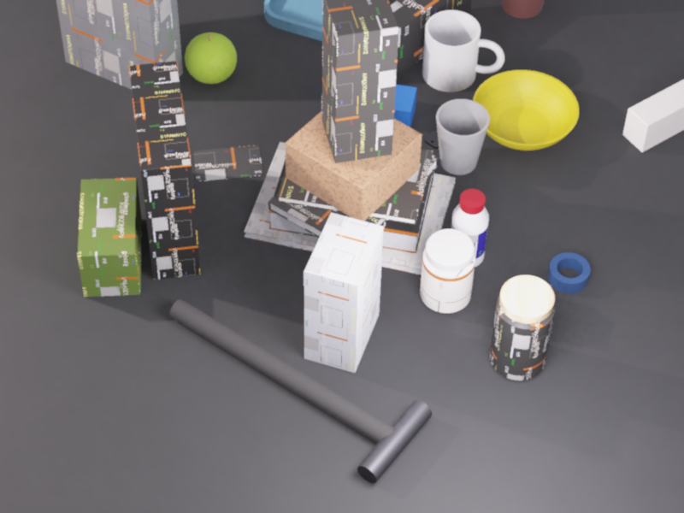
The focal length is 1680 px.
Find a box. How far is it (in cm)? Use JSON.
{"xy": [342, 291], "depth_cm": 185.5}
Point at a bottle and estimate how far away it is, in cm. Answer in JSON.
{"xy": [472, 221], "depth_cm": 200.7}
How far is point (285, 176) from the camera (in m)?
2.067
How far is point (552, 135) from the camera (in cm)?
220.4
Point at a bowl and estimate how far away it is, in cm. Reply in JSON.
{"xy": [527, 109], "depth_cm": 224.0}
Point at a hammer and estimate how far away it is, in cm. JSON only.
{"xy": [314, 392], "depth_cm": 191.7}
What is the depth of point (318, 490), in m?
1.861
